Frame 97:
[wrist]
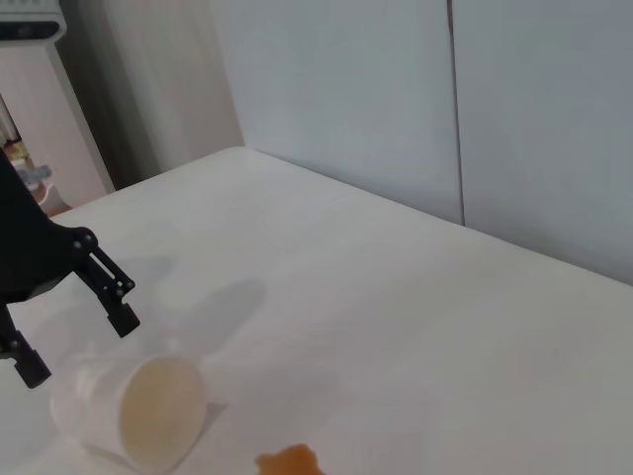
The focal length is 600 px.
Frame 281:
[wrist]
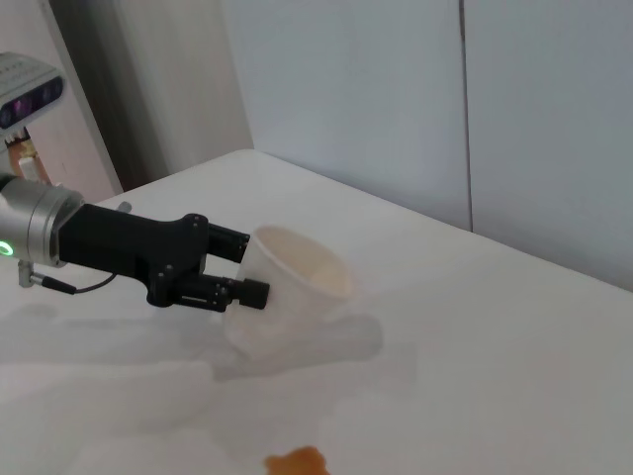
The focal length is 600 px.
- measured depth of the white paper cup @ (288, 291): 40 cm
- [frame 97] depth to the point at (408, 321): 48 cm
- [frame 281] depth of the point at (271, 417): 42 cm
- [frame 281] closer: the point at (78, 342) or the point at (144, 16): the point at (78, 342)
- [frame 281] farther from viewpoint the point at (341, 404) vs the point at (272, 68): the point at (272, 68)
